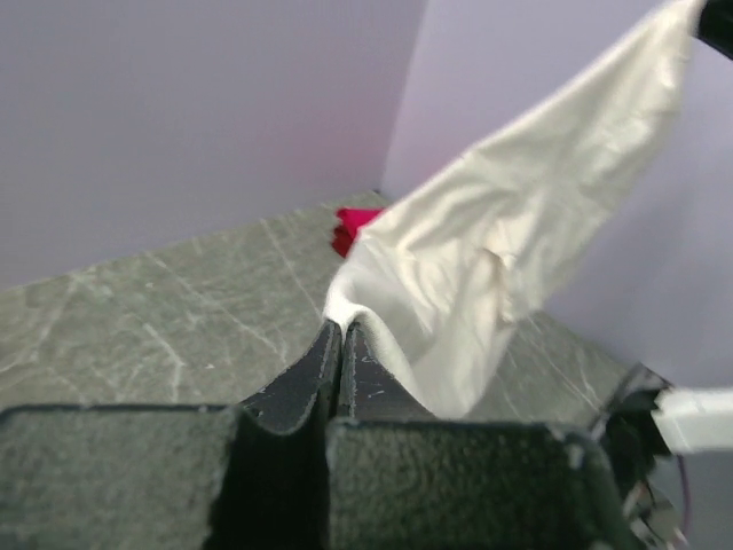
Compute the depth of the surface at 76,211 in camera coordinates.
~67.3 cm.
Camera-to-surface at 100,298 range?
~68.4 cm.
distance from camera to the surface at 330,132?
~94.0 cm.
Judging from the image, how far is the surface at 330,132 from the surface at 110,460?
~96.4 cm.
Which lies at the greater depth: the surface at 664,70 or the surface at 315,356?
The surface at 664,70.
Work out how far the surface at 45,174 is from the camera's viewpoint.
~61.4 cm.
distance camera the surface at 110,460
~3.2 cm.
